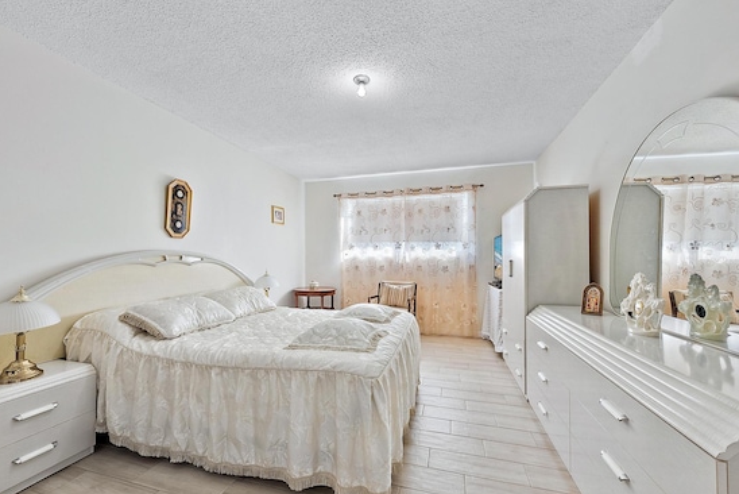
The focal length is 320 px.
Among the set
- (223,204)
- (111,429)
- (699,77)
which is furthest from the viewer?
(223,204)

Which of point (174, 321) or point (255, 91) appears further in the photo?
point (255, 91)

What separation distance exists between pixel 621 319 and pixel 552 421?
0.77 m

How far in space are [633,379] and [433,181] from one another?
4.21 meters

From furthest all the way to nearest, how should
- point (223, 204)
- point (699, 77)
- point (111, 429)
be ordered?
point (223, 204) > point (111, 429) > point (699, 77)

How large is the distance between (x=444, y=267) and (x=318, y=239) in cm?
219

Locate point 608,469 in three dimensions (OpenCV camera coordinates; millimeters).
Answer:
(990, 924, 1308)

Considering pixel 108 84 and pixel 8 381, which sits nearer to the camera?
pixel 8 381

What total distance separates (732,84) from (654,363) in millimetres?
1235

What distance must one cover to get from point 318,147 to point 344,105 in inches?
45.3

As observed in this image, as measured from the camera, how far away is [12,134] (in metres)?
1.91

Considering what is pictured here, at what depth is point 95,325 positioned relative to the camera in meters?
2.06

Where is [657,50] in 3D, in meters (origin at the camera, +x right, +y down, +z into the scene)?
(1.63, -1.11, 1.89)

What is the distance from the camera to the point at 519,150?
4200 millimetres

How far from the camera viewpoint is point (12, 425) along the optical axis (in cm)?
156

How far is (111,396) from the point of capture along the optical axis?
6.38 feet

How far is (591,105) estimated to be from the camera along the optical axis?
9.03ft

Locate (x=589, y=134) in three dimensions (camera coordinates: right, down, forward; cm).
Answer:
(186, -94, 277)

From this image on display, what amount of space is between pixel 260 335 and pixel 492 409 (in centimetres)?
192

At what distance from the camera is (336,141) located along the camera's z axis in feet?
12.2

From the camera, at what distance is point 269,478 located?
1723 millimetres

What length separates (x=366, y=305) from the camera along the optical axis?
9.01 ft

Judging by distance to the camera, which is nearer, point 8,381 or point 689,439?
point 689,439
